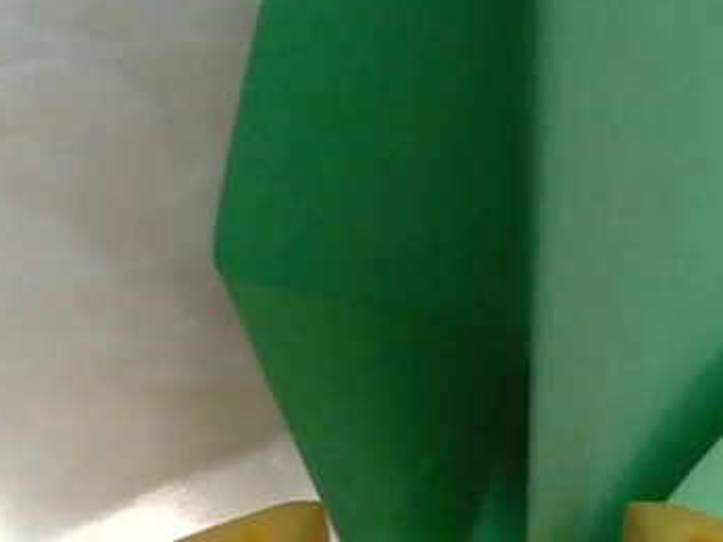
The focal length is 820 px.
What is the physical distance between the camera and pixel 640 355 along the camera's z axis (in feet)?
0.397

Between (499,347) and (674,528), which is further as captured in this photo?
(499,347)

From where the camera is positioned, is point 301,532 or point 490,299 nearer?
point 301,532

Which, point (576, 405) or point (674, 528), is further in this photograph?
point (576, 405)

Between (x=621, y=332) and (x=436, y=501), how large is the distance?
3.6cm

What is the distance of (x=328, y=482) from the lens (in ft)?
0.362

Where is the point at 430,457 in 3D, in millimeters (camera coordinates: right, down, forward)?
(10, 25, 112)

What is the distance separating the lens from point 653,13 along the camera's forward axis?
0.348 feet

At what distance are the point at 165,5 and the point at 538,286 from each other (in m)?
0.059

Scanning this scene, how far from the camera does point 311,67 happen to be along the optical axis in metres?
0.096

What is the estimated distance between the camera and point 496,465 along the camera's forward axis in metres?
0.115

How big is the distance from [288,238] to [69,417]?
0.033 meters

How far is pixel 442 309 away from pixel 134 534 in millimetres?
48

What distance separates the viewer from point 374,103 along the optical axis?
0.323 feet

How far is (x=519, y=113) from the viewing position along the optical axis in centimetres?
10.4

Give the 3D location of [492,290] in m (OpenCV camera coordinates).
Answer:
(0.018, 0.003, 0.109)

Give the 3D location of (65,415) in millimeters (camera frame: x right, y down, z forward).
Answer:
(-34, 17, 103)

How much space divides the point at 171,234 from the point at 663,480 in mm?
85

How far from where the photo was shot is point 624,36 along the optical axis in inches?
4.17

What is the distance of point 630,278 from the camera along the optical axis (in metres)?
0.117

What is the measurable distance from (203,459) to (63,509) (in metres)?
0.017
